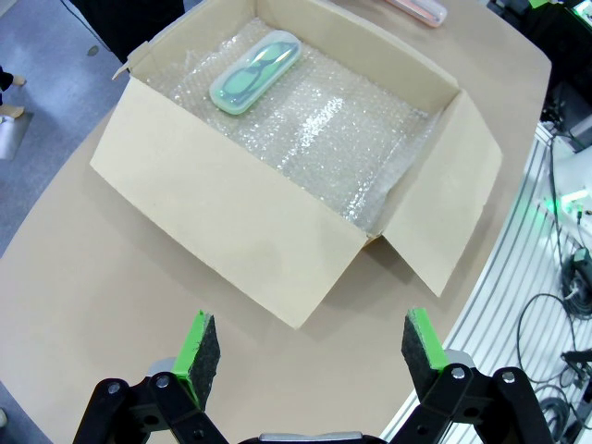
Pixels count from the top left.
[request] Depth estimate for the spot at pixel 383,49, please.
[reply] around 41.0 centimeters
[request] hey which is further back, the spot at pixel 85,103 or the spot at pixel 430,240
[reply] the spot at pixel 85,103
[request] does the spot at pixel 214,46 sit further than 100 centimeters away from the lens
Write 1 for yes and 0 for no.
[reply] 0
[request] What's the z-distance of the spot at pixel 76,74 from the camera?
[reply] around 137.4 centimeters
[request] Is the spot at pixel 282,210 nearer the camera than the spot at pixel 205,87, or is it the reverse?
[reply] the spot at pixel 282,210
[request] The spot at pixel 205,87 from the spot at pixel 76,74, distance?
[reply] around 151.1 centimeters
